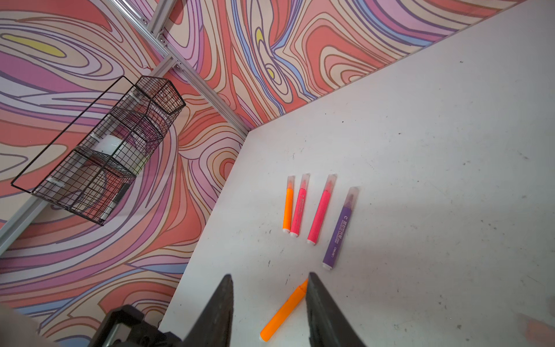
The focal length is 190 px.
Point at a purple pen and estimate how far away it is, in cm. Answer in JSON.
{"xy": [332, 253], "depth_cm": 31.0}
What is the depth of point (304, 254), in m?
0.349
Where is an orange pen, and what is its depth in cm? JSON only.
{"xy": [291, 177], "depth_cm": 48.4}
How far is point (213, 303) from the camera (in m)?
0.075
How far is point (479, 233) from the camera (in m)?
0.221
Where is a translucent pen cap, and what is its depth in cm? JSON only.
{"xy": [353, 190], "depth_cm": 35.2}
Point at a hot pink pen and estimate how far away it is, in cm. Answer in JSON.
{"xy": [328, 188], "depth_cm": 38.3}
